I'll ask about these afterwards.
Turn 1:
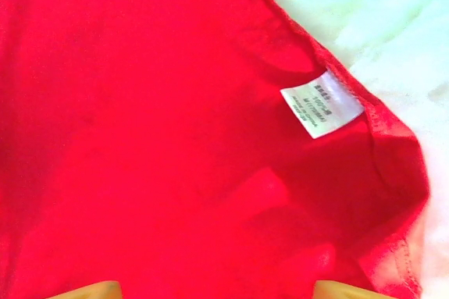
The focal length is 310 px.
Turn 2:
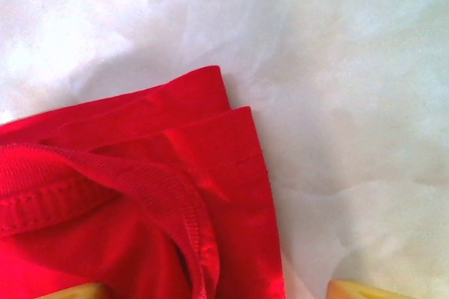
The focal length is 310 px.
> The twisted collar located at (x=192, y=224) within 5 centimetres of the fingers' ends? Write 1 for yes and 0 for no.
1
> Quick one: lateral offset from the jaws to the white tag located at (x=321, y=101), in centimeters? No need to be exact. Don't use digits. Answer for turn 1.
Five centimetres right.
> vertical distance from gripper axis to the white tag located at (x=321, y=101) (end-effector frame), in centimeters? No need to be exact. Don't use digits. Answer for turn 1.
Four centimetres up.
